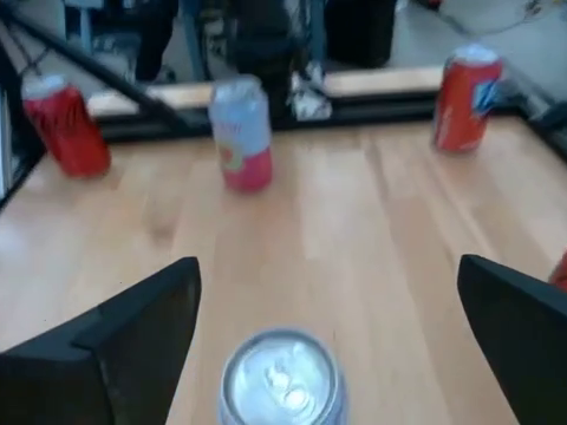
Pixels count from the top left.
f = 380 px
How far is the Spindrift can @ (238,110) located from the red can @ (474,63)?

26.9 centimeters.

